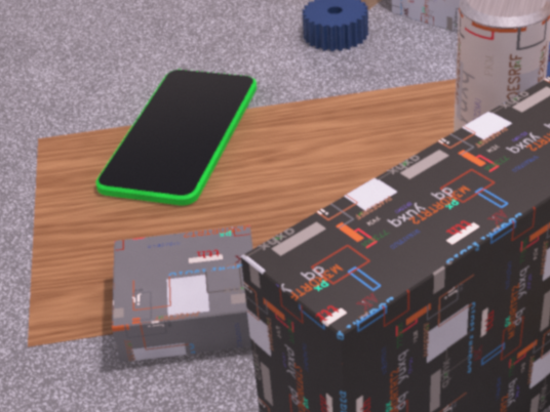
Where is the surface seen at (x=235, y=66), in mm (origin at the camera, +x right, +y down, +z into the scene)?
(-31, -110, 831)

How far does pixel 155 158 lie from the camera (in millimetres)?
728

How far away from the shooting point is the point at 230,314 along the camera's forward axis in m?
0.578

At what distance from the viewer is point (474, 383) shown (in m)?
0.483

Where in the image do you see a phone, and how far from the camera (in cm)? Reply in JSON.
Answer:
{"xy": [178, 137], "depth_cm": 74.5}

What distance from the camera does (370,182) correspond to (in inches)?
18.20

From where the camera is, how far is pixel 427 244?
429mm

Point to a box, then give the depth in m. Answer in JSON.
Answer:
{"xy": [180, 293], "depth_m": 0.592}

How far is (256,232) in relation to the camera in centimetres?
67.3

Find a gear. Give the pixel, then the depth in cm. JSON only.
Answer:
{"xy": [336, 23], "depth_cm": 82.7}

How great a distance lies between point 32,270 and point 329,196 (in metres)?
0.197

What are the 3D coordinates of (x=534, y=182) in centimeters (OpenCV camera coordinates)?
(11.1, -1.0, 45.4)

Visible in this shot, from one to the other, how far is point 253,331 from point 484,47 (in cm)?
24.6

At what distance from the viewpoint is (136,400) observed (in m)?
0.572

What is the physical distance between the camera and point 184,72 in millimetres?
813
